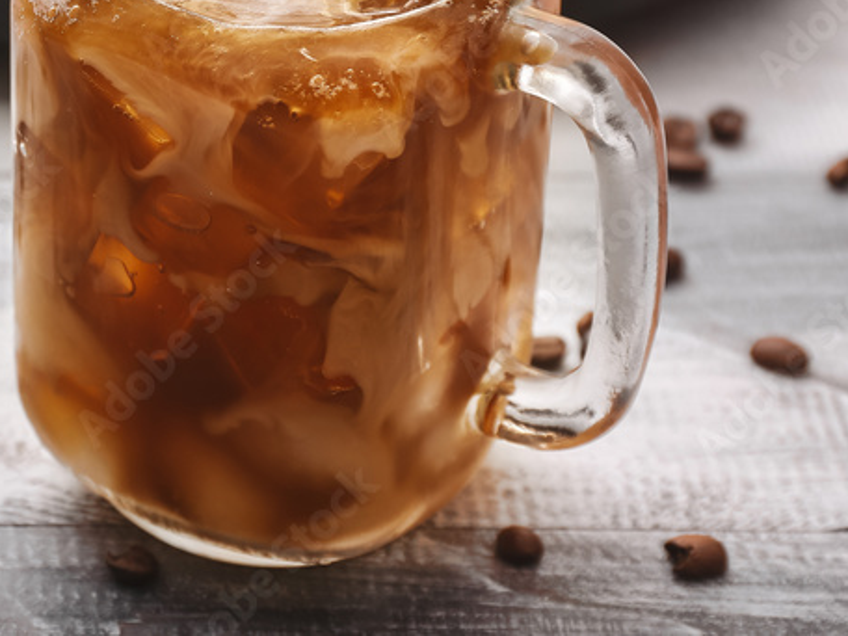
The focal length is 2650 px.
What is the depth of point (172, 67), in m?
0.410
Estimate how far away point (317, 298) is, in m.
0.418
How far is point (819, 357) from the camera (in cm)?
50.4
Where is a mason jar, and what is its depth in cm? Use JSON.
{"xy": [304, 138], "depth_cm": 40.7}
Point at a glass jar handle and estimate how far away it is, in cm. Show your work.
Location: (620, 231)
Opposite edges: (586, 439), (597, 34)
Size in pixels = √((597 - 586)² + (439 - 34)²) = 405 px
Physical size ≈ 6.4 cm
Depth = focal length × physical size / size in pixels = 2650 × 6.4 / 405 = 41.9 cm
